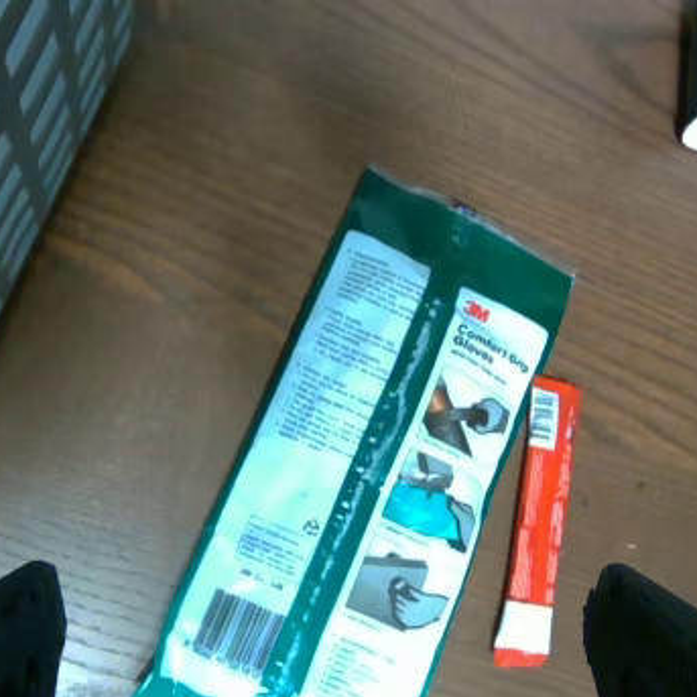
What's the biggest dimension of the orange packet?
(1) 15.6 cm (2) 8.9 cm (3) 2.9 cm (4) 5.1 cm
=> 1
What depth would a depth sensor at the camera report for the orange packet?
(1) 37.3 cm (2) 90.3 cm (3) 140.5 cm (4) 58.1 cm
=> 1
